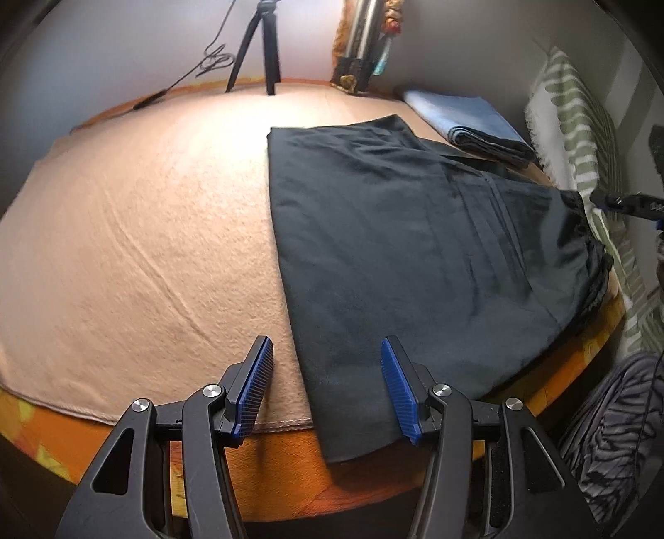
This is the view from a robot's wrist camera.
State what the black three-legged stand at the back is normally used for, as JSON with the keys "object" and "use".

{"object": "tripod", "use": "holding a camera or similar device steady"}

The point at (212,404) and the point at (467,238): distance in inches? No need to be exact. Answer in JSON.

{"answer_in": 7}

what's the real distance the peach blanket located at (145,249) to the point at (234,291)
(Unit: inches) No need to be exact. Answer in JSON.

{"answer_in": 3}

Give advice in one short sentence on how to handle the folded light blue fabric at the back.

Support it from underneath with a gentle grip so that it stays neatly folded.

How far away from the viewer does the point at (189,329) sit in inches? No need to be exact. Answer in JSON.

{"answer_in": 4}

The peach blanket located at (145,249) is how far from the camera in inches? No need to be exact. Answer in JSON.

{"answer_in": 5}

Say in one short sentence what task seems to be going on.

A robot seems to be folding or arranging a piece of dark fabric.

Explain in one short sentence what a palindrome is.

A palindrome is a word or phrase that reads the same forwards and backwards.

